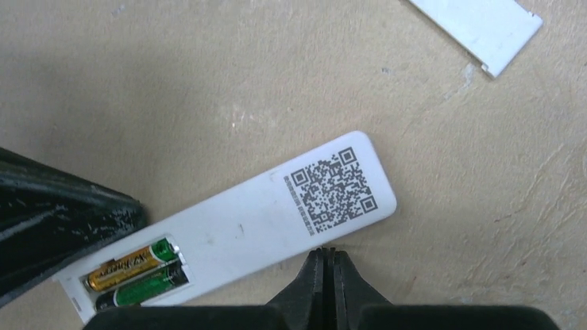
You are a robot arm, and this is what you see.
Q: The gold battery near [158, 254], relative to the gripper: left side or right side?
A) right B) left
A: B
Q: How far apart are the fingertips and the green battery near [167, 278]?
A) 3.9 inches B) 2.7 inches C) 5.8 inches
A: B
